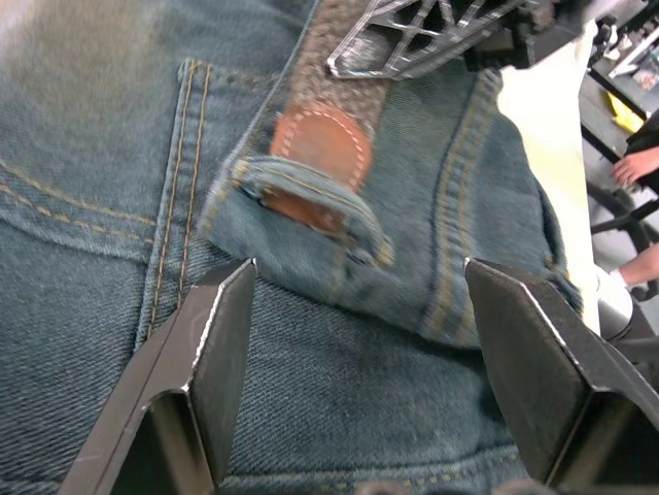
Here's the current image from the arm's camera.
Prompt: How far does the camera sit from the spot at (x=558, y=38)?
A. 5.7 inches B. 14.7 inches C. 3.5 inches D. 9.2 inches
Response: A

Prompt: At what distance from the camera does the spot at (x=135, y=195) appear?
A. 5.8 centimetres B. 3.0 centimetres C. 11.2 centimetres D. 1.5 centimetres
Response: C

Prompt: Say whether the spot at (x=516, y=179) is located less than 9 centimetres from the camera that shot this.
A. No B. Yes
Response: A

